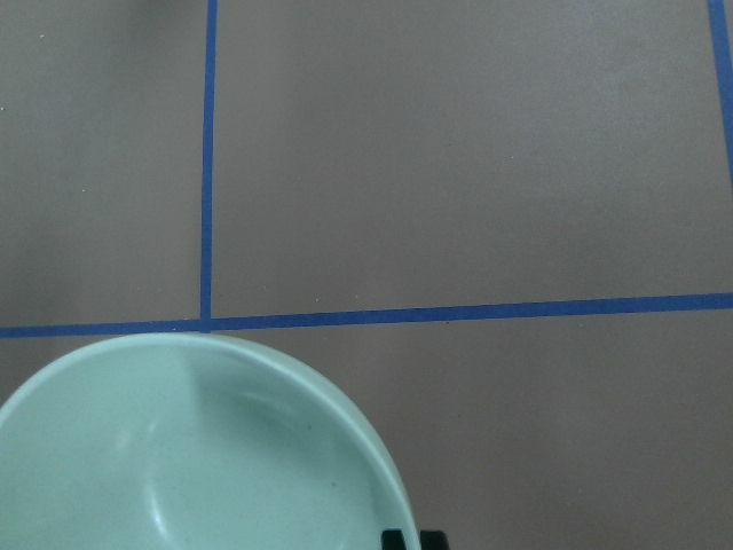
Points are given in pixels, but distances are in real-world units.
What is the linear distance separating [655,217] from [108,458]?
1.147 ft

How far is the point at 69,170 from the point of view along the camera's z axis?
50.4cm

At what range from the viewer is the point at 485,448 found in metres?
0.367

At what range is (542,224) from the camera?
1.237 feet

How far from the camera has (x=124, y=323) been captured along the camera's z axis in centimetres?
46.1

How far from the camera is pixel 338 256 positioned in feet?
1.365

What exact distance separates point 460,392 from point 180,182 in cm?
29.8

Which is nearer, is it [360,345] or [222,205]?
[360,345]

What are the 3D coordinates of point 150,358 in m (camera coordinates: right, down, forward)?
(-0.075, 0.029, 0.183)

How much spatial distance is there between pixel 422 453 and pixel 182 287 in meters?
0.240

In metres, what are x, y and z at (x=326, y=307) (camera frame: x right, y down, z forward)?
(-0.031, 0.027, 0.413)

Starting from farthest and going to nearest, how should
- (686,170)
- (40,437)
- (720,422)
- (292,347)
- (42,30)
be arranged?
1. (42,30)
2. (292,347)
3. (686,170)
4. (720,422)
5. (40,437)

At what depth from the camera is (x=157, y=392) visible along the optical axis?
0.187 m

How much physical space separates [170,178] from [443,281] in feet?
0.858

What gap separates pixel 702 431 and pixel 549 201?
17.8 centimetres

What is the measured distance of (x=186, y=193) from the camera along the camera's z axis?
1.520 ft

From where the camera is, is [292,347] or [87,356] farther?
[292,347]

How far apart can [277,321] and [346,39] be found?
0.241 metres

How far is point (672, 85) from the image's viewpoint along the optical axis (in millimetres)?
366

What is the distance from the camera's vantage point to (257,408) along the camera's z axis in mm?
191

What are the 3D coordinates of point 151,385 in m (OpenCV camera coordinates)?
(-0.076, 0.040, 0.186)

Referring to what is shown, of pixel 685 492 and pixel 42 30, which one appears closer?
pixel 685 492

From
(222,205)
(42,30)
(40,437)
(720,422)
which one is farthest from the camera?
(42,30)
